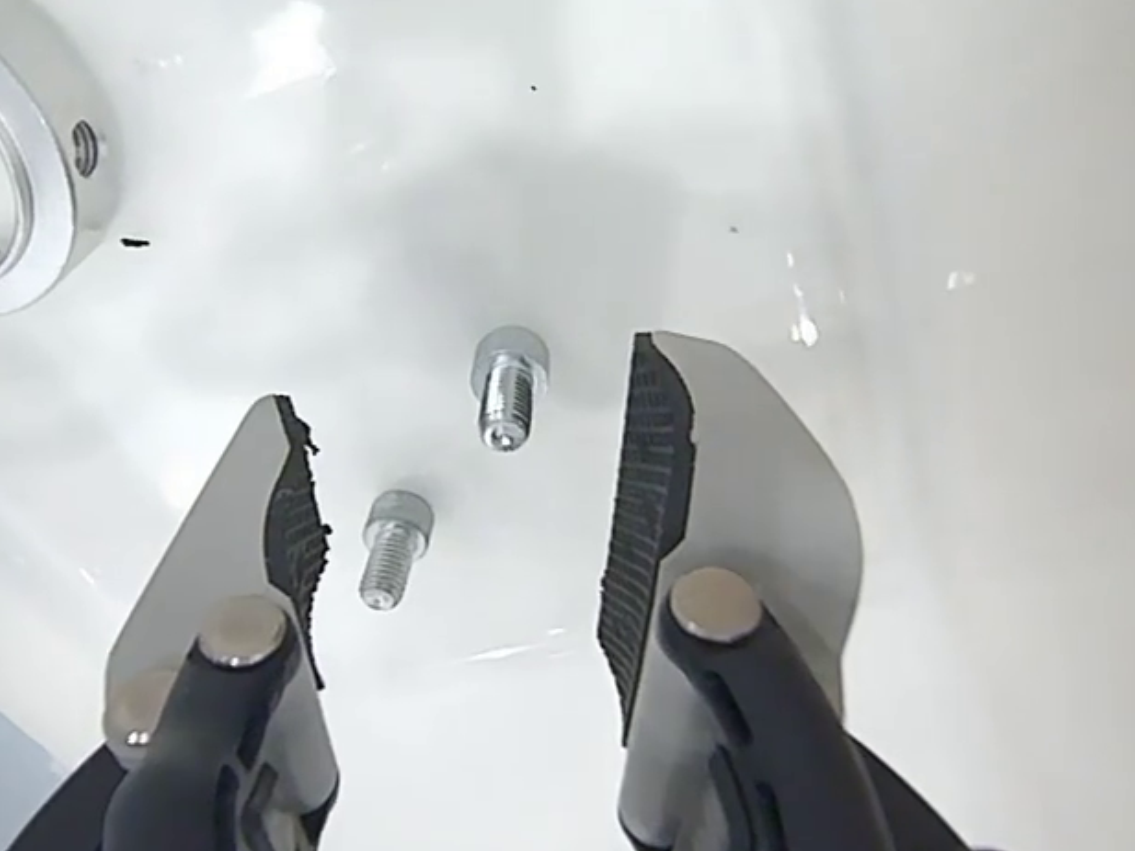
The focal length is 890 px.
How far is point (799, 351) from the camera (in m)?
0.138
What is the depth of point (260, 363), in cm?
15.1
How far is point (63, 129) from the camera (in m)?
0.119
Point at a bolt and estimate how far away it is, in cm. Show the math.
Pixel: (401, 519)
Edge pixels: (372, 609), (410, 494)
Size in the image = sqrt((410 - 372)**2 + (609 - 494)**2) = 121 px
Actual size ~ 2.2 cm
Depth = focal length * actual size / size in the image = 890 * 2.2 / 121 = 16.2 cm
